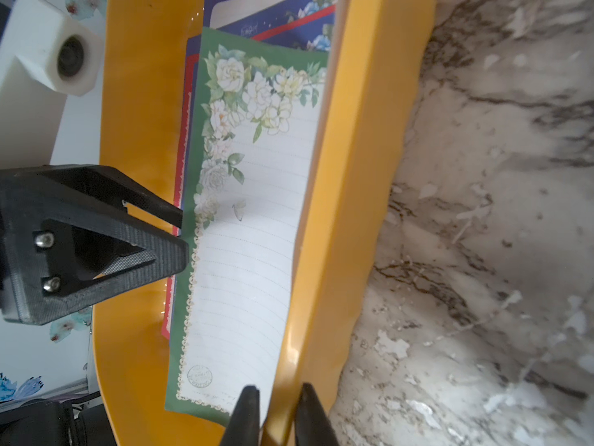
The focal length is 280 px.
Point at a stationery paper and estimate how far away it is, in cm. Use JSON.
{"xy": [258, 93], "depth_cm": 14.4}
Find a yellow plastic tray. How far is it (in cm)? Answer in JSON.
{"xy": [168, 442], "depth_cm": 21.5}
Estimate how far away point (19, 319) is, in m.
0.119
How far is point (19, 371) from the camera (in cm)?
55.1
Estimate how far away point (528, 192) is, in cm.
9.7
